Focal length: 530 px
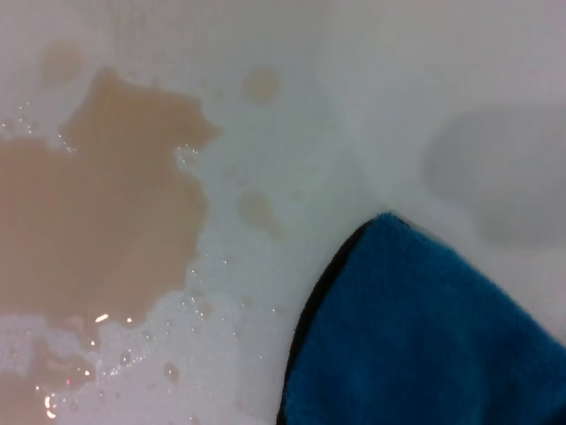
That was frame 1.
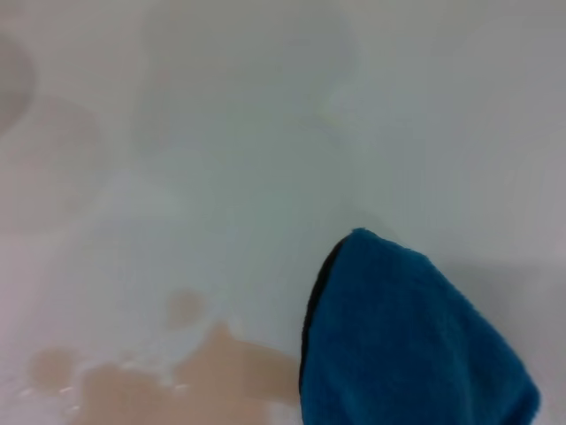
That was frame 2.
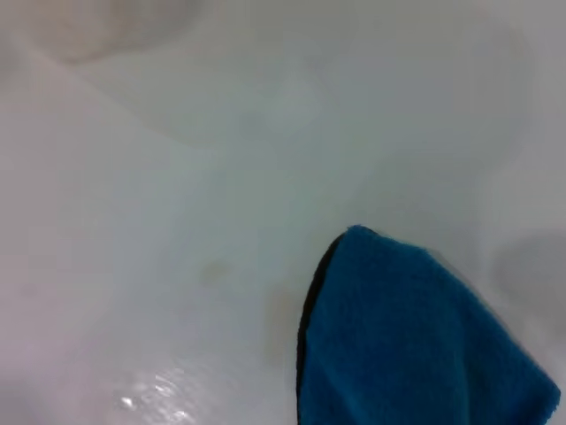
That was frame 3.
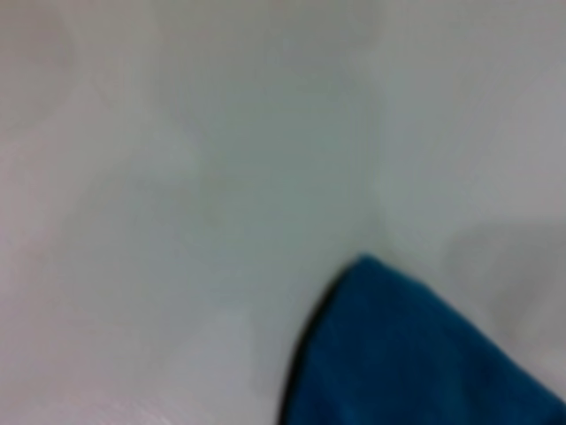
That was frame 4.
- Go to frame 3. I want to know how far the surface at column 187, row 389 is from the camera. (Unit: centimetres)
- Looks like 22.4 centimeters.
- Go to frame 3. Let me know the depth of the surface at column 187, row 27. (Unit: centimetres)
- Close to 22.8 centimeters.
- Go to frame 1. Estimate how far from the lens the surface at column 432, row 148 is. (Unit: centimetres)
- About 22.5 centimeters from the camera.
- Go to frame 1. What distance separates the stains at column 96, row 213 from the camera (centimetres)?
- The camera is 20.9 centimeters from the stains at column 96, row 213.
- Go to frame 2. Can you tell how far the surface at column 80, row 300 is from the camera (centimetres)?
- Around 22.9 centimeters.
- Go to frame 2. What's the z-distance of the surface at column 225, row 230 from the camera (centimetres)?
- Its depth is about 24.1 centimeters.
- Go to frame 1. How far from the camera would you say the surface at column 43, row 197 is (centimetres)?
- 20.7 centimeters, roughly.
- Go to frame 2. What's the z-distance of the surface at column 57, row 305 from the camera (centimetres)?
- The surface at column 57, row 305 sits about 22.7 centimeters away.
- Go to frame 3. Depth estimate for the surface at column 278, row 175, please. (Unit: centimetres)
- Around 22.7 centimeters.
